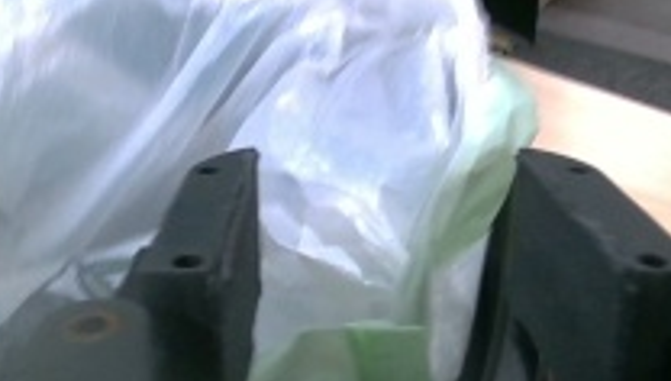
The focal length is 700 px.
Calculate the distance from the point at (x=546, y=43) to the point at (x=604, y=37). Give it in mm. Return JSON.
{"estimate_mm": 151}
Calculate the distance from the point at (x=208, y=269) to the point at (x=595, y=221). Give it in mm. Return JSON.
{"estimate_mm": 45}
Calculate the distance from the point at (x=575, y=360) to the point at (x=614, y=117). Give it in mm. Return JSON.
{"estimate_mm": 536}
